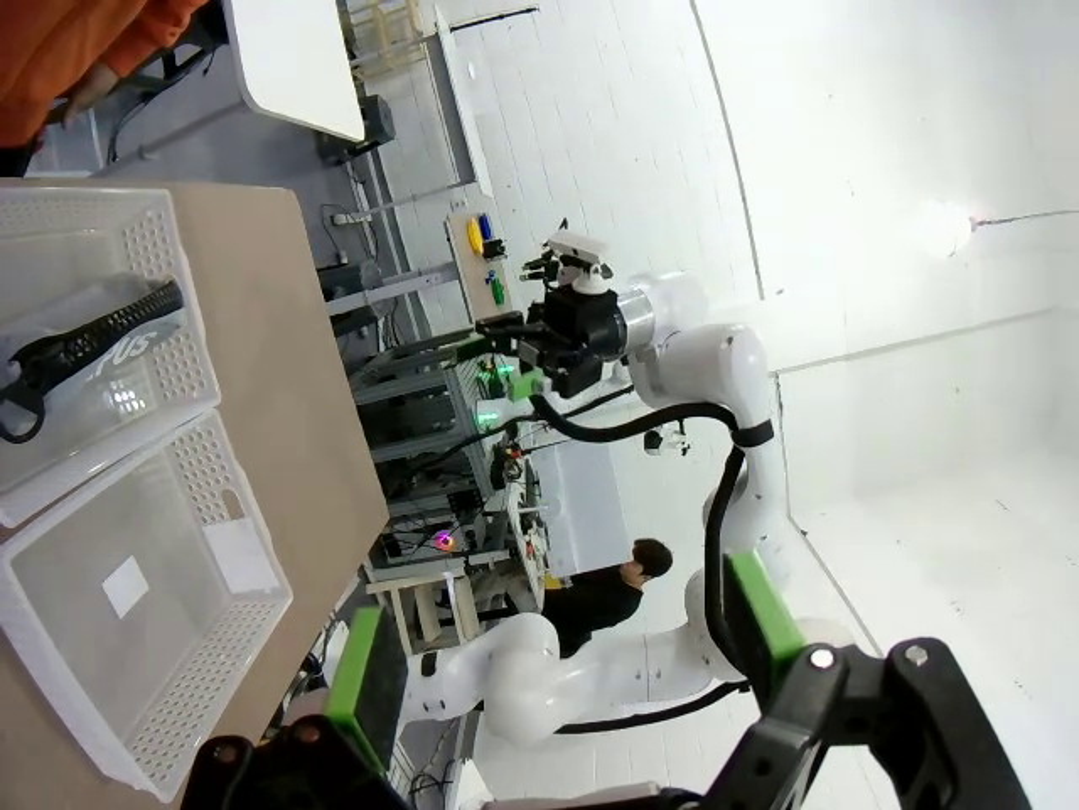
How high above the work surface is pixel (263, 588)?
5 centimetres

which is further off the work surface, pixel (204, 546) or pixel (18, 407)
pixel (18, 407)

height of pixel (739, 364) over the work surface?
58 centimetres

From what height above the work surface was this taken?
42 centimetres

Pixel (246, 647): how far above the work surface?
6 centimetres

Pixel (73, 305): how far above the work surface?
0 centimetres

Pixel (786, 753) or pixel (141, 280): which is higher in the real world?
pixel (786, 753)

